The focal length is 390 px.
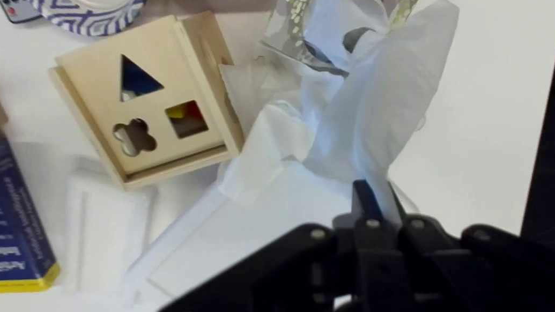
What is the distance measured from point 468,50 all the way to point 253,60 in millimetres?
269

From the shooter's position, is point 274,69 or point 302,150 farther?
point 274,69

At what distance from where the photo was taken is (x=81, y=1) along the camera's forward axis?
0.483 meters

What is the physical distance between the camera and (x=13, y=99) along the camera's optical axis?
539mm

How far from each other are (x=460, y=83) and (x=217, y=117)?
32.3 cm

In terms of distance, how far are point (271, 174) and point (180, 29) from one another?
0.158 meters

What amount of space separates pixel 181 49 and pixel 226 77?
5.9cm

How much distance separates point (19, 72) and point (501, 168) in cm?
66.1

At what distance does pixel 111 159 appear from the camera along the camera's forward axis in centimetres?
41.4

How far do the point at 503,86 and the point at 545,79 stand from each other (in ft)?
0.173

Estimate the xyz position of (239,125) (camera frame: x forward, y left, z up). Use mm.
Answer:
(429, 40, 33)

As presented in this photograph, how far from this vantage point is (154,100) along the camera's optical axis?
0.394 m

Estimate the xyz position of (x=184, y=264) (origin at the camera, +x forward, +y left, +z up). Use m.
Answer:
(0.590, 0.137, -0.161)

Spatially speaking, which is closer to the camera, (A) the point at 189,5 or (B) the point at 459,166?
(A) the point at 189,5

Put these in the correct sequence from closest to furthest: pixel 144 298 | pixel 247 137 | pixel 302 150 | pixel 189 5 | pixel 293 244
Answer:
pixel 293 244
pixel 302 150
pixel 247 137
pixel 189 5
pixel 144 298

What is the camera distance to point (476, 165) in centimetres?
54.6

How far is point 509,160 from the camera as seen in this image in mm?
540

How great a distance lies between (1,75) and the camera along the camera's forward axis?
52.7cm

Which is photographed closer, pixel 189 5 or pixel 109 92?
pixel 109 92

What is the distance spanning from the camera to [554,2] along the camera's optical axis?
45.6 cm

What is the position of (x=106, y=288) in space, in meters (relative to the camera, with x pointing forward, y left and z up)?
(0.654, 0.277, -0.216)

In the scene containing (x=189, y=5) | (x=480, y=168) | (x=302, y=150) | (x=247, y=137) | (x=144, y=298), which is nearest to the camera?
(x=302, y=150)

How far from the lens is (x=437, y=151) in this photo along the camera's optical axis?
1.776 feet
